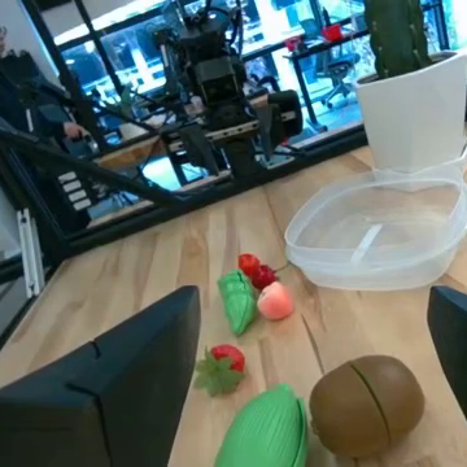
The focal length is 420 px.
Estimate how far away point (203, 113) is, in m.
0.543
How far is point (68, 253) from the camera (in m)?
0.725
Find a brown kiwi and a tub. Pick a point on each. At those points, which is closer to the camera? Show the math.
Brown kiwi: at (366, 405), depth ≈ 21.8 cm
Tub: at (383, 234), depth ≈ 44.7 cm
Comparison: 21.8 < 44.7
Closer: brown kiwi
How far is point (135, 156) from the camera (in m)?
1.671
